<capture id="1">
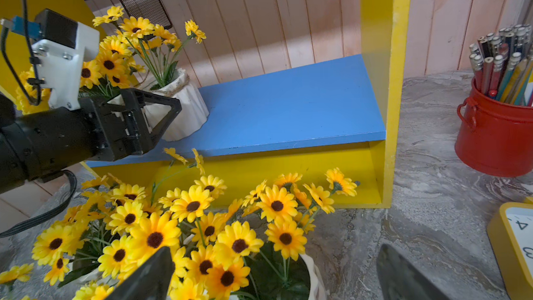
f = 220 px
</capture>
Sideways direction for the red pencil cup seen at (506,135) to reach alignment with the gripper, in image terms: left.
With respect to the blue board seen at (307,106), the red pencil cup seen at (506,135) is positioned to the right in the frame.
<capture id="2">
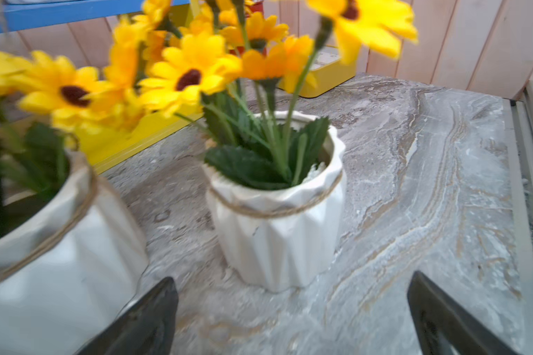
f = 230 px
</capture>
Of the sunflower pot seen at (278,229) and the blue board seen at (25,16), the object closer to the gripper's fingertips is the sunflower pot.
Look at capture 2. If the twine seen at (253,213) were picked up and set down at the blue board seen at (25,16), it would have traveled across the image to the left.
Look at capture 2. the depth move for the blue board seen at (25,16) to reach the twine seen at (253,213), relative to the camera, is closer
